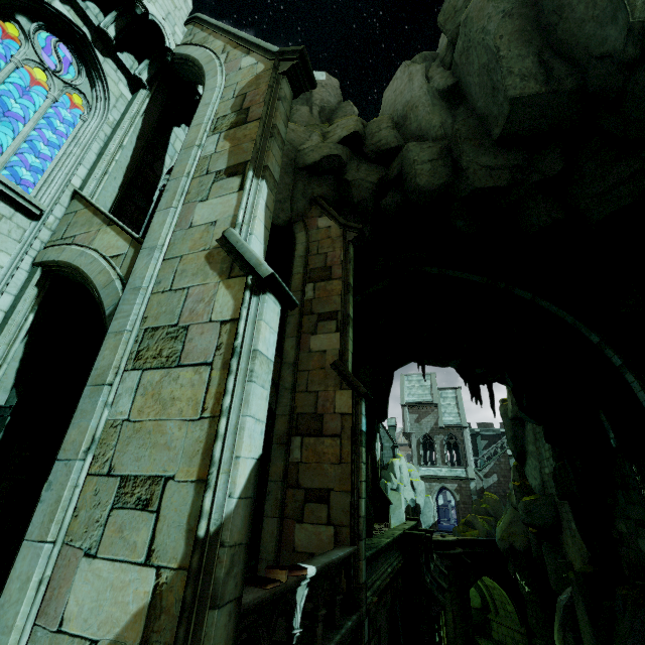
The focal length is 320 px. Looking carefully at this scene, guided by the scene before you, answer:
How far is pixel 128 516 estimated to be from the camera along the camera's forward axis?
353cm

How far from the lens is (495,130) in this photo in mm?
10117

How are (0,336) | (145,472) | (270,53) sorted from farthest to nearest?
(270,53) > (0,336) > (145,472)

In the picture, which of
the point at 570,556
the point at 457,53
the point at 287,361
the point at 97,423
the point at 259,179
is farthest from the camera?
the point at 570,556

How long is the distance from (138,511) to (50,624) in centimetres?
127

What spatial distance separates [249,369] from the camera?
13.2 ft

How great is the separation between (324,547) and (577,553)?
19.2 metres

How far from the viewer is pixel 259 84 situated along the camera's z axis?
7.39m

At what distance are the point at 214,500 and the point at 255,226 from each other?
3.95m

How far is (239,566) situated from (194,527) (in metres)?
0.64

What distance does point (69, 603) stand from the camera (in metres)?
3.31

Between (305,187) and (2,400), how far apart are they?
38.9ft

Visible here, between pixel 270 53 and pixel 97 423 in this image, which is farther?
pixel 270 53

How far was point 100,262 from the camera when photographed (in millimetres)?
6160

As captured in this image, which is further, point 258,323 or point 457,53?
point 457,53

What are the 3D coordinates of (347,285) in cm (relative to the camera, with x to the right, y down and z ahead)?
(87, -129, 1133)

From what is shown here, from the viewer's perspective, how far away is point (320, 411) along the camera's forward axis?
9.45 metres

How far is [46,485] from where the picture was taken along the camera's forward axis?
401cm

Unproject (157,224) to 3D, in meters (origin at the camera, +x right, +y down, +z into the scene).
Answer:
(-3.04, -1.81, 5.94)

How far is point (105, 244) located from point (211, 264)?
121 inches

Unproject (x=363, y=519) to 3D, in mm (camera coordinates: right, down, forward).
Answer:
(1022, 4935, 8078)

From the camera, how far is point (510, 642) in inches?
1077

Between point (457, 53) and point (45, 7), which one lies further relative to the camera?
point (457, 53)
